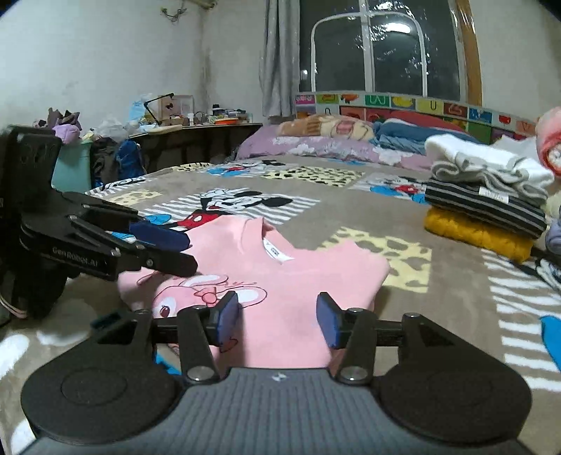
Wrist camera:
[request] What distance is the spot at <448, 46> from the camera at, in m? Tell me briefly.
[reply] From the viewpoint of this photo, the spot at <448, 46> is 1.039 m away.
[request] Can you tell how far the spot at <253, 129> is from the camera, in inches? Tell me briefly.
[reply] In this image, the depth of the spot at <253, 129> is roughly 77.6 in.
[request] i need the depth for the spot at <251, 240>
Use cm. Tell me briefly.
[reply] The camera is separated from the spot at <251, 240> by 25.6 cm.
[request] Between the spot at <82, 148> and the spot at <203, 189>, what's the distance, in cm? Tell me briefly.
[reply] The real-world distance between the spot at <82, 148> and the spot at <203, 189> is approximately 93.7 cm.
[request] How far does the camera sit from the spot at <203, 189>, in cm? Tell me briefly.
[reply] The spot at <203, 189> appears at a camera distance of 64.1 cm.
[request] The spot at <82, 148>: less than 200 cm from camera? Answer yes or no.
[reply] Yes
